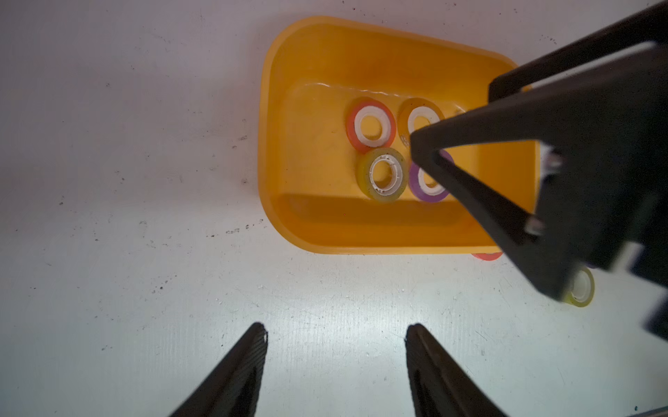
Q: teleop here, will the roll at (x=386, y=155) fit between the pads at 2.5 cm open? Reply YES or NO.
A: NO.
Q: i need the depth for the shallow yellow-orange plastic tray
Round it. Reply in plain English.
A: The shallow yellow-orange plastic tray sits about 21 cm away.
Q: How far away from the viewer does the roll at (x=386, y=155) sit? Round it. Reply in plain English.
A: About 23 cm.
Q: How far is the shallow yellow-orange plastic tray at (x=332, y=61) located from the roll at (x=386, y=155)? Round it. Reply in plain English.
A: Approximately 9 cm.
